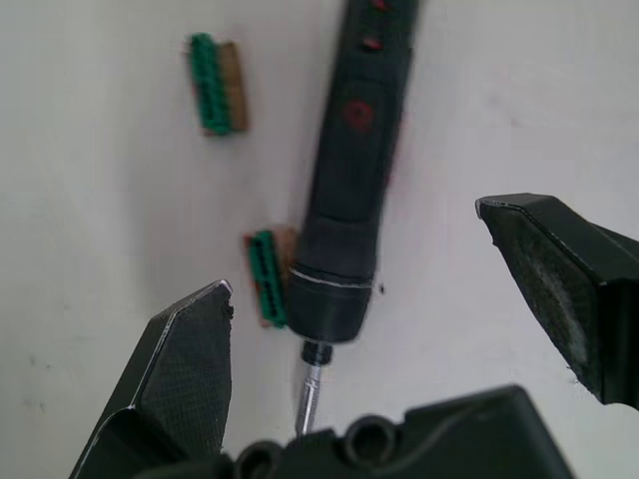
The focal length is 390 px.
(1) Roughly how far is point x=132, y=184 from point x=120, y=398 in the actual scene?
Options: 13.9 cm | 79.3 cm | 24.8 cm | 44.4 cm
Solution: 13.9 cm
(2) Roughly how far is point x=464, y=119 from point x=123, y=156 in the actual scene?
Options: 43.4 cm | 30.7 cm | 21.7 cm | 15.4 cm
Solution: 15.4 cm
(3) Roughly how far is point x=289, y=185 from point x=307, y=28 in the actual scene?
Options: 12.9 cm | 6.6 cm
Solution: 6.6 cm
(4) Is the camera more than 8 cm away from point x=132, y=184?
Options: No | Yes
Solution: Yes
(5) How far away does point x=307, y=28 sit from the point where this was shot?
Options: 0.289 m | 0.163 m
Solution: 0.163 m
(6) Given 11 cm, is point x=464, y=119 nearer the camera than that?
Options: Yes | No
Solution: No
